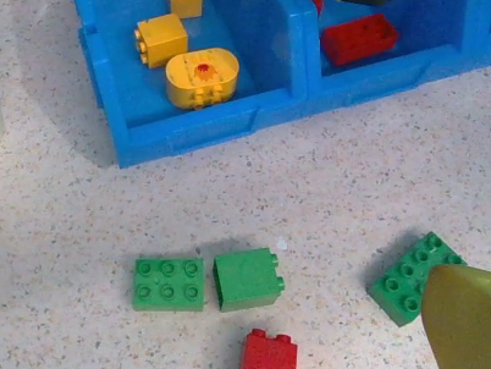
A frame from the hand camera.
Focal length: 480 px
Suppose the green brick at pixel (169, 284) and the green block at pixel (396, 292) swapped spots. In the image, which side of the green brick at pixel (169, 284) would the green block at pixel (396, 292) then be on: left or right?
left
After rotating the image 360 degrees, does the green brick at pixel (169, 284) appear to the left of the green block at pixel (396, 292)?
yes
